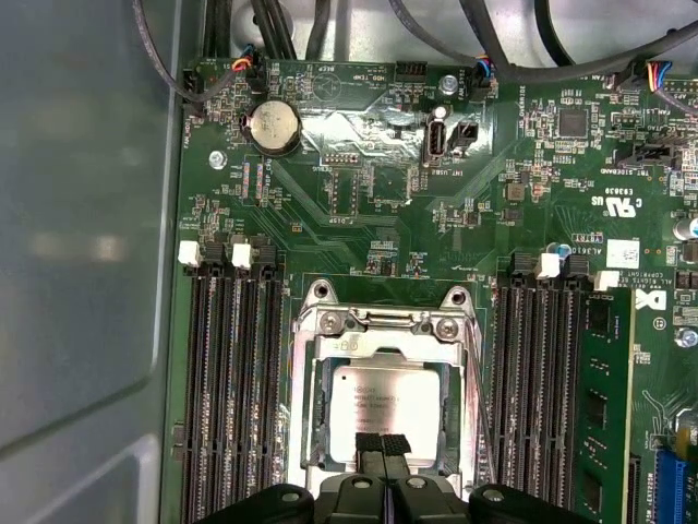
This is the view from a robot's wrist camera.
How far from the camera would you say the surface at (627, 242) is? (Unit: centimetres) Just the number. 17.5
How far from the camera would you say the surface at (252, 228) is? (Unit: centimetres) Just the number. 18.0
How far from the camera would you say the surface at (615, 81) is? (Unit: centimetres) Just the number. 17.6
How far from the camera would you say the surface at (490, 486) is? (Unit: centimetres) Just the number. 10.1
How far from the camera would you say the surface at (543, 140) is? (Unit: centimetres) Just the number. 17.7
